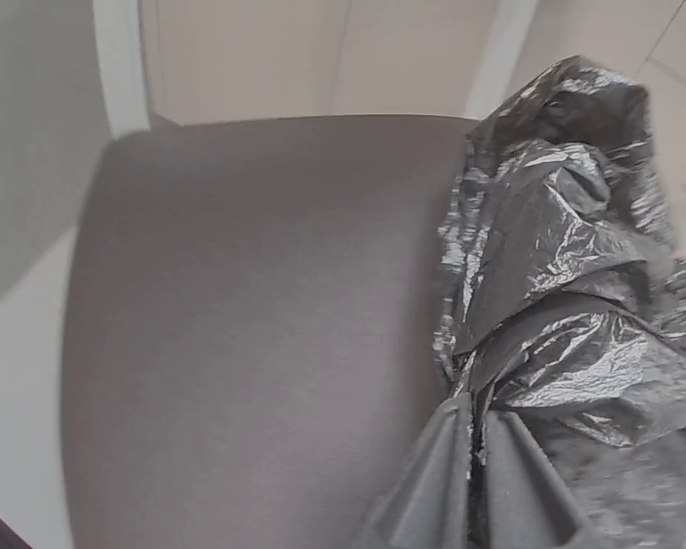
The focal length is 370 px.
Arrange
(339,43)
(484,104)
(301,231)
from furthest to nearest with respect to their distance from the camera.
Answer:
1. (339,43)
2. (484,104)
3. (301,231)

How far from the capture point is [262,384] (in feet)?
0.569

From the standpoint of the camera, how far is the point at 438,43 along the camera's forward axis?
401mm

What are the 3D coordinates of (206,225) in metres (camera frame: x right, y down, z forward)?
(-0.081, -0.027, 0.224)

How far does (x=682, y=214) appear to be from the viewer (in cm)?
39.2

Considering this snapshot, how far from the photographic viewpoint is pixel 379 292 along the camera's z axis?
0.675ft

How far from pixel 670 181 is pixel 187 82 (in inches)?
33.33

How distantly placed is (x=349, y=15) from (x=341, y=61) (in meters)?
0.070

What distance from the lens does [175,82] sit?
669 millimetres

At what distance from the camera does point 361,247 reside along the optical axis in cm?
22.3

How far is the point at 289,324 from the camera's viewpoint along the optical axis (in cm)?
19.2

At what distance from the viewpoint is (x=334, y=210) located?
0.783 ft

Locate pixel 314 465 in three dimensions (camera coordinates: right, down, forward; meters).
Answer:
(-0.015, 0.078, 0.152)

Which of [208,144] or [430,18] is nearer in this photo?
[208,144]

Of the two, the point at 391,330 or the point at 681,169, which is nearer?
the point at 391,330

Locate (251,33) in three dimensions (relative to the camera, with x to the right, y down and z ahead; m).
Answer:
(-0.164, -0.358, 0.516)

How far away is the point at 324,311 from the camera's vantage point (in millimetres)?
198

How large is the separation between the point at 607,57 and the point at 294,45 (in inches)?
17.25

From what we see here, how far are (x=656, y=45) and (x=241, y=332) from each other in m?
0.487

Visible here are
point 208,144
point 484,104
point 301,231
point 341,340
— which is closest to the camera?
point 341,340

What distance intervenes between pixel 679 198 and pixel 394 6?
49.3 centimetres

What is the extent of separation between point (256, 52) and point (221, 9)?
3.61 inches

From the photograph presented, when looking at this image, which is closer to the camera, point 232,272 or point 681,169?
point 232,272
